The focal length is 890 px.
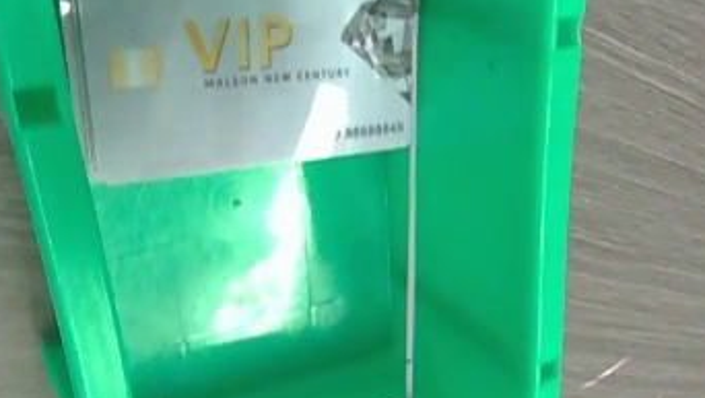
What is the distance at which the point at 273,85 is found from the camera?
0.231 meters

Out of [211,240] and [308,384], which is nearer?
[211,240]

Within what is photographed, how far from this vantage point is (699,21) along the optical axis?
324mm

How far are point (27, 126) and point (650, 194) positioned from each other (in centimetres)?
25.1

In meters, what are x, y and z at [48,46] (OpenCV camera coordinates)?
(-0.049, -0.025, 0.154)

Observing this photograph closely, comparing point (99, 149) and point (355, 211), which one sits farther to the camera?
point (355, 211)

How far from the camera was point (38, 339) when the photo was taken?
0.251 meters

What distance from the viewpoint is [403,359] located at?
0.300 m

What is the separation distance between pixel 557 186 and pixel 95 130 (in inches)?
4.30

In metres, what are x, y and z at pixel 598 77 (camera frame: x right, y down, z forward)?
(0.086, -0.042, 0.310)

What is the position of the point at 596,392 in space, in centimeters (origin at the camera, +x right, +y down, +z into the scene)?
(10.4, 8.2, 36.4)

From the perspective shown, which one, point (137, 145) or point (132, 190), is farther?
point (132, 190)

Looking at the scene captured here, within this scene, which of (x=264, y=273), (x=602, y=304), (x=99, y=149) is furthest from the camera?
(x=602, y=304)

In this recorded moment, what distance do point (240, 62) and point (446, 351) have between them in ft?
0.351

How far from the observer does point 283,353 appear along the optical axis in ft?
0.938

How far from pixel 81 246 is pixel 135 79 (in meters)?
0.060

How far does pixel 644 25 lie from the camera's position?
312 mm

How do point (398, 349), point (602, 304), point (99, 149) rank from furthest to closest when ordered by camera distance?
point (602, 304) → point (398, 349) → point (99, 149)

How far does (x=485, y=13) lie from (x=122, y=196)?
0.107 metres

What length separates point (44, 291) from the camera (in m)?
0.248

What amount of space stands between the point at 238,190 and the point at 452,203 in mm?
62

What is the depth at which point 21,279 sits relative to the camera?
9.59 inches

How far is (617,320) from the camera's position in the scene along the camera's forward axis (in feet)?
1.167
